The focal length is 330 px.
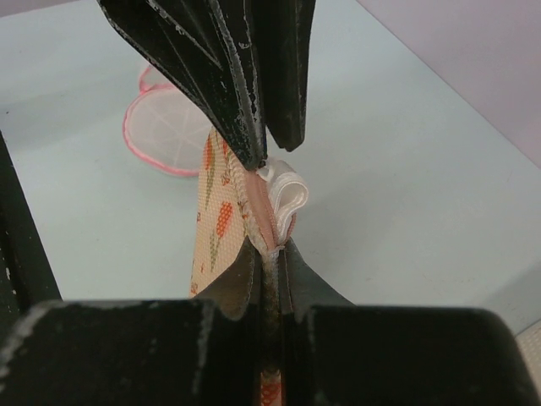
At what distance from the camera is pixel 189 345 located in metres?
0.032

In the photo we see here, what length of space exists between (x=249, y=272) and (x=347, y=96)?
0.532m

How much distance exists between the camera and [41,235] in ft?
1.313

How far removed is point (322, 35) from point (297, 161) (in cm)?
30.7

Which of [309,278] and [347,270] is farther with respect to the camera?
[347,270]

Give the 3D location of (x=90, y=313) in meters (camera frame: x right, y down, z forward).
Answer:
(-0.019, 0.011, 0.034)

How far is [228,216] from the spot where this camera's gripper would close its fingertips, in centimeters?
3.7

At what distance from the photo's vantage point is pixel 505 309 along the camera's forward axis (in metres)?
0.422

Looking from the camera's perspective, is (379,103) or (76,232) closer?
(76,232)

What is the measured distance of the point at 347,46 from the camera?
24.89 inches

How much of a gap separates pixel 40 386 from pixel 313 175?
1.530ft

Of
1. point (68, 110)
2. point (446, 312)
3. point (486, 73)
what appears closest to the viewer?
point (446, 312)

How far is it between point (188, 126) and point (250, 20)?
418 mm

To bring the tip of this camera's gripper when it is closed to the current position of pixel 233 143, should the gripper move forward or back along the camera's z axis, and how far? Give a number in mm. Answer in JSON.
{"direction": "back", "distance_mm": 28}

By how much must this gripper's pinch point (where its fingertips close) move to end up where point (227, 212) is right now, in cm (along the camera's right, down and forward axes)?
(-2.4, -1.3, 2.8)

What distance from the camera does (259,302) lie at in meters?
0.076

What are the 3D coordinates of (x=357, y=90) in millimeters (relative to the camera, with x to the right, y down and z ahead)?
(145, -201, 579)

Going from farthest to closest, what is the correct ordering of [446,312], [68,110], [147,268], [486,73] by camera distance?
[486,73], [68,110], [147,268], [446,312]

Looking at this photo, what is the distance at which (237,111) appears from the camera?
0.111 meters

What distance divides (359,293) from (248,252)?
0.331 metres

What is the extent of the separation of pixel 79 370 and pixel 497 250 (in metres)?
0.548

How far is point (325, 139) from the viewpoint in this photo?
52.0 cm

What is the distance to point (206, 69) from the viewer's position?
0.361 feet

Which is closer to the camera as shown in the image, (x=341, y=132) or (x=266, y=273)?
(x=266, y=273)

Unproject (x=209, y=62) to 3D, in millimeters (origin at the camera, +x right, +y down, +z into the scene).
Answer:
(-21, -47, 107)

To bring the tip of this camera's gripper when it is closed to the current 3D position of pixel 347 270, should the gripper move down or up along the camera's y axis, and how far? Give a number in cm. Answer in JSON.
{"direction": "down", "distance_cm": 6.7}

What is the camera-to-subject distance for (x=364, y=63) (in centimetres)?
61.6
